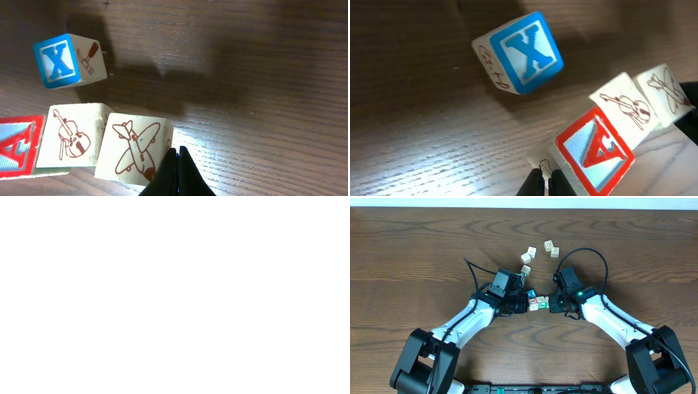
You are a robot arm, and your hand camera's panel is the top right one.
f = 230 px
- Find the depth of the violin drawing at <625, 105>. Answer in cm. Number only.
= 10.7
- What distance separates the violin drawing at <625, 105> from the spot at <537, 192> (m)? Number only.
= 0.062
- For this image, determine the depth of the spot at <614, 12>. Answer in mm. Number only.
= 168
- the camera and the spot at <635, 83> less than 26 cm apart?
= Yes
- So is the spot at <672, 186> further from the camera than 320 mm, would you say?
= No
